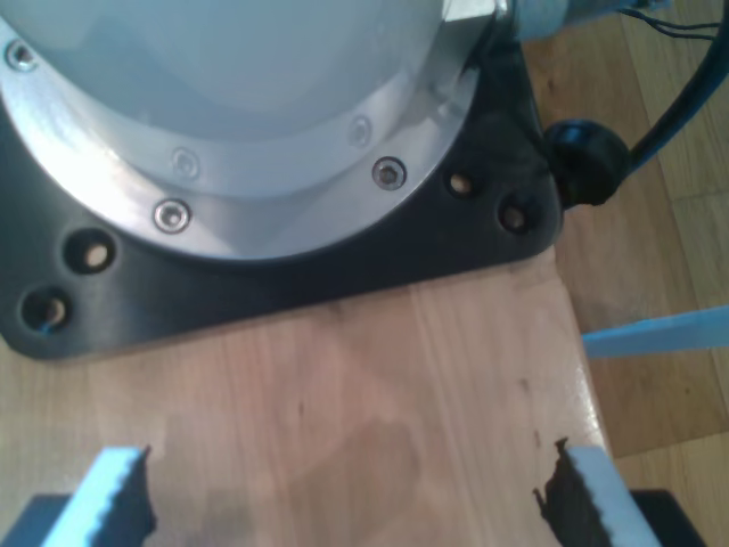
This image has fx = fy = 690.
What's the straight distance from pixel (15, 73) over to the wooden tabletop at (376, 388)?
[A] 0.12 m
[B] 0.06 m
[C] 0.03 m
A

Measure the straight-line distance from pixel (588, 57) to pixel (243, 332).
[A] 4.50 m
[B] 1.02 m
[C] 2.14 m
B

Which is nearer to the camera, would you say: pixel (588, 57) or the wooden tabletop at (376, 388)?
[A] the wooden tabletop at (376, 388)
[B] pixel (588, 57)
A

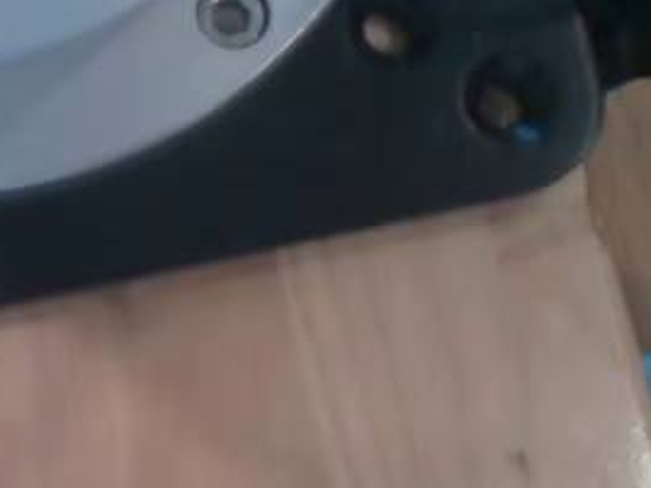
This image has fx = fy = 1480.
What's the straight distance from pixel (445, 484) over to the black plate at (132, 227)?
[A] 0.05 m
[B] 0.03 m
A

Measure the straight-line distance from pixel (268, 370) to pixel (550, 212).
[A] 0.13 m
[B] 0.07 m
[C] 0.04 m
C

